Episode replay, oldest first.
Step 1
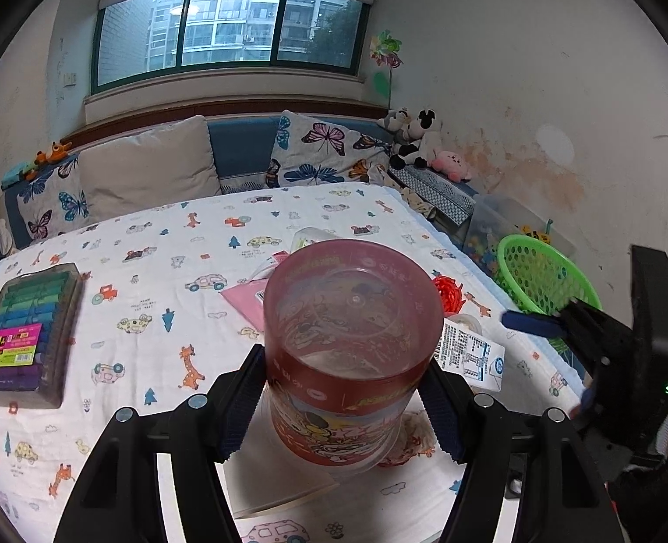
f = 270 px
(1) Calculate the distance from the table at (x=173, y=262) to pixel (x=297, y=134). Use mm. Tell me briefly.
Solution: ~950 mm
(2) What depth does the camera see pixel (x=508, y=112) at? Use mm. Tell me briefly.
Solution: Depth: 881 mm.
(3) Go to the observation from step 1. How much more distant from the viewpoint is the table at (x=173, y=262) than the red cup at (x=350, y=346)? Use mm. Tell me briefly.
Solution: 263 mm.
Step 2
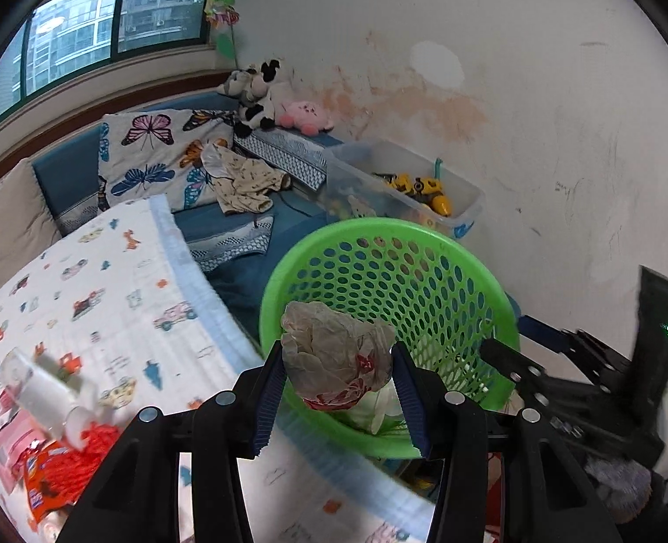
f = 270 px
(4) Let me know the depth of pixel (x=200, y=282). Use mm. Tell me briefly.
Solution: The camera is 277 mm from pixel (x=200, y=282).
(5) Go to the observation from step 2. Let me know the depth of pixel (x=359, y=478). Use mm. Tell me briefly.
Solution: It's roughly 166 mm from the lens.
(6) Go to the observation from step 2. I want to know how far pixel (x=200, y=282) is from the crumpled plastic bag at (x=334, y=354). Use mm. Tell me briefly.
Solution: The distance is about 221 mm.
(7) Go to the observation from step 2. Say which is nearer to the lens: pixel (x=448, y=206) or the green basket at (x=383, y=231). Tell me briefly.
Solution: That's the green basket at (x=383, y=231).
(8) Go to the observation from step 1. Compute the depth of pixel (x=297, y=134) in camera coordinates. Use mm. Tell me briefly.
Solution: It's about 1072 mm away.
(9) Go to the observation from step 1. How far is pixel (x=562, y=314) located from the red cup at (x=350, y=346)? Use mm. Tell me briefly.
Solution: I get 199 mm.
